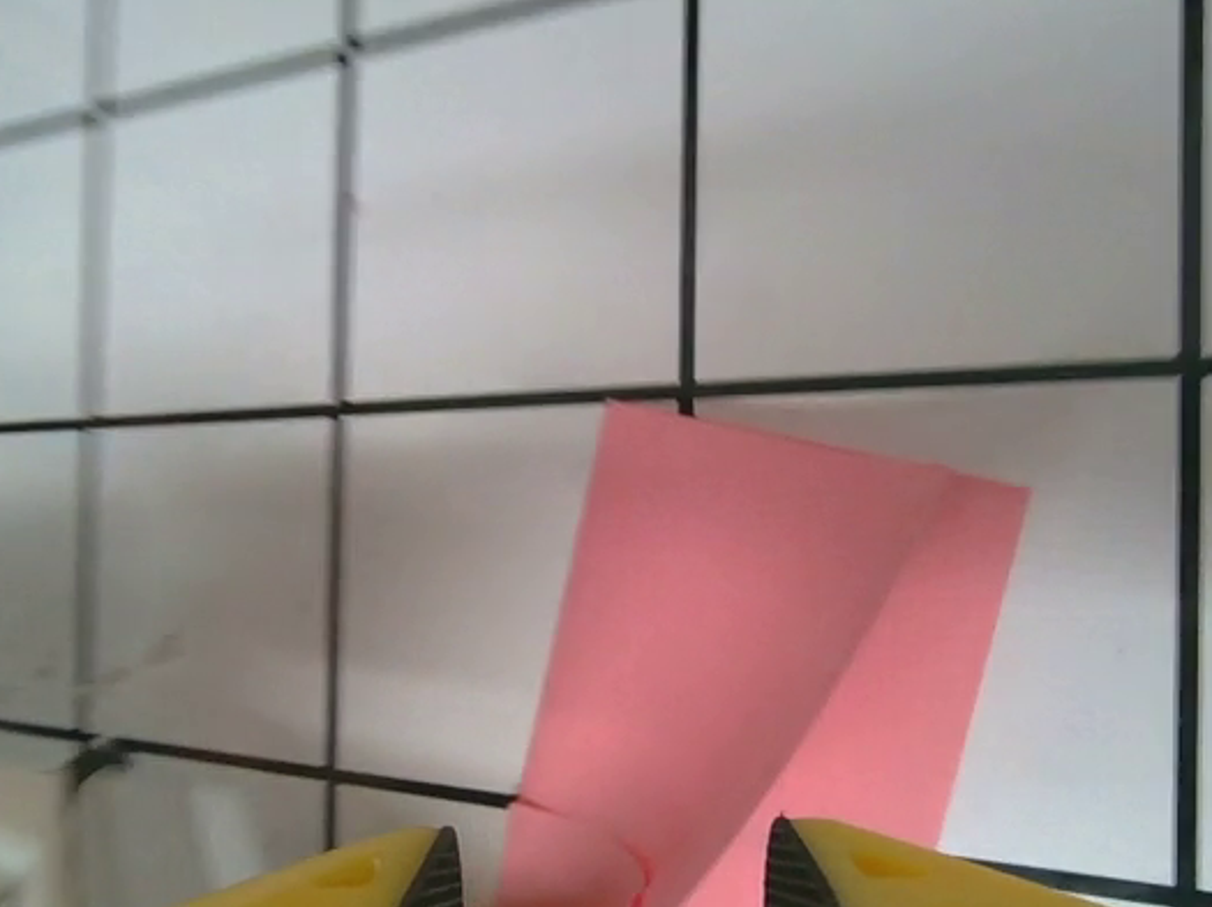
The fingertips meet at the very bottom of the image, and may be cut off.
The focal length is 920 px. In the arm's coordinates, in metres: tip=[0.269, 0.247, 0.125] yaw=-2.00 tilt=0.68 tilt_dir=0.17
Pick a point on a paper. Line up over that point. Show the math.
Paper: pixel (781, 640)
Spot straight below the gripper: (832, 728)
Offset right in the image ≈ -0.010 m
Offset up in the image ≈ 0.019 m
Image right, in the arm's axes = (cos(yaw), sin(yaw)) = (cos(-2.00), sin(-2.00)) = (-0.416, -0.909)
Image up, in the arm's axes = (-sin(yaw), cos(yaw)) = (0.909, -0.416)
Move = offset right × image right + offset up × image up = -0.010 × (-0.416, -0.909) + 0.019 × (0.909, -0.416) = (0.021, 0.001) m
New position = tip + move = (0.269, 0.247) + (0.021, 0.001) = (0.290, 0.248) m
Length of the move = √(0.021² + 0.001²) = 0.021 m
Lined up before moving (within 0.02 m)? 0.021 ≥ 0.02, so no
